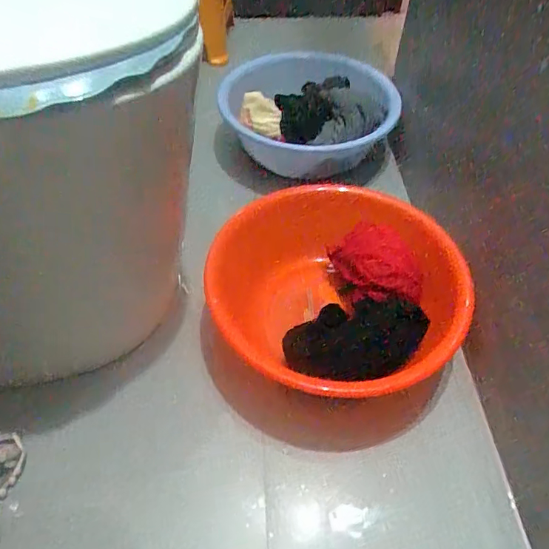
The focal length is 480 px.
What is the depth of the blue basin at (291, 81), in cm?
95.1
